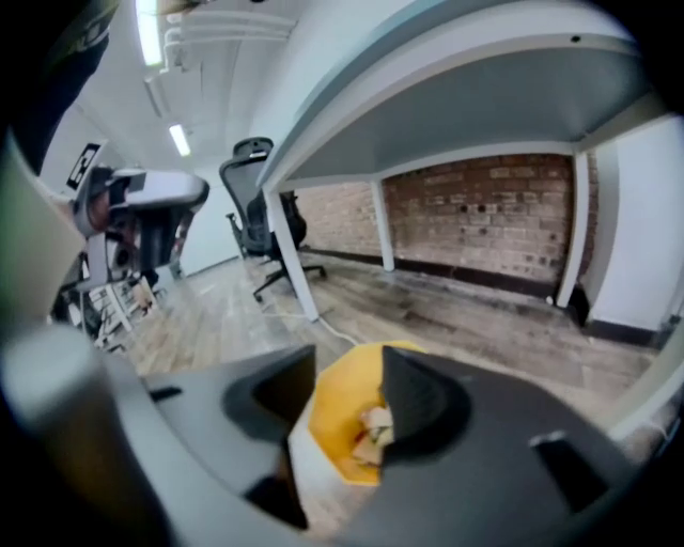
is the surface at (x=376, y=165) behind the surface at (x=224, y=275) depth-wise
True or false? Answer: false
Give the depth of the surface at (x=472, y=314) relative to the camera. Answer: roughly 0.601 meters
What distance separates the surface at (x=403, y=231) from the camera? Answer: roughly 1.056 meters
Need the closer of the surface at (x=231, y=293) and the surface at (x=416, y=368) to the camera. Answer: the surface at (x=416, y=368)
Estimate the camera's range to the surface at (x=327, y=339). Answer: roughly 0.706 meters
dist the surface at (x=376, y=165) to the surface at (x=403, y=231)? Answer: roughly 0.484 meters
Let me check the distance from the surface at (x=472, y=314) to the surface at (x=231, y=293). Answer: roughly 2.044 meters
